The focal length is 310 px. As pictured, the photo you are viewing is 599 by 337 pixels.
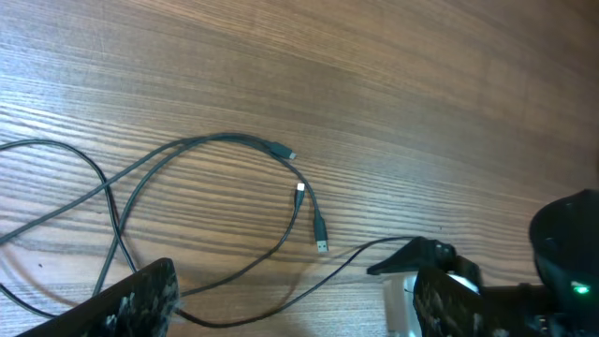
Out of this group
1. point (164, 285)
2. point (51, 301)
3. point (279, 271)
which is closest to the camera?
point (164, 285)

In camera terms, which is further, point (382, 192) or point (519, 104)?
point (519, 104)

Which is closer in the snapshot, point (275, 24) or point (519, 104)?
point (275, 24)

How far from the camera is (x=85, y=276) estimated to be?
27.5 centimetres

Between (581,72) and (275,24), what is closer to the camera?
(275,24)

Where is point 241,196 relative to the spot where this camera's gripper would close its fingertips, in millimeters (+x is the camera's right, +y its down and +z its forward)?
(-63, -5, 235)

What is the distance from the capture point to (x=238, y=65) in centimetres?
33.3

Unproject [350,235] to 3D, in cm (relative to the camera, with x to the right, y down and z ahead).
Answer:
(6.3, 8.2, 38.0)

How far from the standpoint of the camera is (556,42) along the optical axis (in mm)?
557

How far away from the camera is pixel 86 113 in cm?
27.8

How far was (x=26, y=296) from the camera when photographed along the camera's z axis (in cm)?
25.9

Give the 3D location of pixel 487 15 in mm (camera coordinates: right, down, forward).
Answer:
(304, -250, 488)

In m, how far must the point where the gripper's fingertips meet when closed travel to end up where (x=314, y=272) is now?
0.28

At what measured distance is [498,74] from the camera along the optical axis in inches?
19.44

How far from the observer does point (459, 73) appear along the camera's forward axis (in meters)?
0.46

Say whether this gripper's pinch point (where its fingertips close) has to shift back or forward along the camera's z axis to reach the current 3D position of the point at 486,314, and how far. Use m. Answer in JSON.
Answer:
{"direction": "back", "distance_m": 0.031}

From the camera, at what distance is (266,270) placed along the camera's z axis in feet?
1.11

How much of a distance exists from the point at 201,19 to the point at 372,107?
22.7cm

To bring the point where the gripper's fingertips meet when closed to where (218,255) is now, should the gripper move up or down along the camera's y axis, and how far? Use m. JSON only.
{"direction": "down", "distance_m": 0.056}

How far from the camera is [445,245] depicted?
290 millimetres

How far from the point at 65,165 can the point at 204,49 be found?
17.3 centimetres

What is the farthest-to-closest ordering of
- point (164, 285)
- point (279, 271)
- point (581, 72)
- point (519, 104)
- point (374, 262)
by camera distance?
point (581, 72)
point (519, 104)
point (374, 262)
point (279, 271)
point (164, 285)

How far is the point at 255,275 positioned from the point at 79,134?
0.729ft

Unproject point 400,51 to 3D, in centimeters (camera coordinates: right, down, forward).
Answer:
(13.8, -16.3, 41.8)

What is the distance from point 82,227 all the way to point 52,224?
0.02 metres

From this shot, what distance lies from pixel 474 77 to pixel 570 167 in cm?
28.5

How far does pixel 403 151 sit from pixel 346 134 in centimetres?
9.2
